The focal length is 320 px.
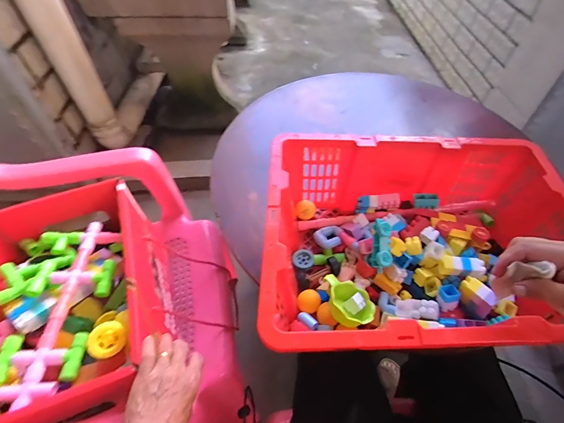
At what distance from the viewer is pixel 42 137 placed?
1063mm

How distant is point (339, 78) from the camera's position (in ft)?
2.85

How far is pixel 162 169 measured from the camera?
0.73m

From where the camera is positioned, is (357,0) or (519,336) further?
(357,0)

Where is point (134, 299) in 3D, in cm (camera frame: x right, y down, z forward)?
(-20.3, 12.3, 47.0)

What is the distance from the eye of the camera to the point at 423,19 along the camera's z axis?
188.2 cm

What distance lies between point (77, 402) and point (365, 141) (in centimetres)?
55.5

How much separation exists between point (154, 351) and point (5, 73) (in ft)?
3.00

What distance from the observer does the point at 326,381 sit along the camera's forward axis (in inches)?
20.97

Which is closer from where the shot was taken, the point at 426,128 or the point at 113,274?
the point at 113,274

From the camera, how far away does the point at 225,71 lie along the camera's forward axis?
75.12 inches

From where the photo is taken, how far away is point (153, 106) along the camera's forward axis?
5.070 feet

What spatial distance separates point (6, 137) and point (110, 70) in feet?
1.58

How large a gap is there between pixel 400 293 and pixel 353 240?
118 mm

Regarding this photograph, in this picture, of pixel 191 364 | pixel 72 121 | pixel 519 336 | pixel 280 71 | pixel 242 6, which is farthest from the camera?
pixel 242 6

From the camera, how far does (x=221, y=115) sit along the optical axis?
4.907 feet

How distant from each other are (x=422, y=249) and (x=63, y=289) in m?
0.56

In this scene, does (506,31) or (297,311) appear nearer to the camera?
(297,311)

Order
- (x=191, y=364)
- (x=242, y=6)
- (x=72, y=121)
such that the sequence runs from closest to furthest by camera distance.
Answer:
(x=191, y=364), (x=72, y=121), (x=242, y=6)

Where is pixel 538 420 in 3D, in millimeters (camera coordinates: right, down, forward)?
(698, 569, 783)

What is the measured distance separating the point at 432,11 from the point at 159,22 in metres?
1.53

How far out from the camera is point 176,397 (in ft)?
1.28

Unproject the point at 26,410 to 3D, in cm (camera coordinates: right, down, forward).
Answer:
(-30.3, 23.9, 41.9)
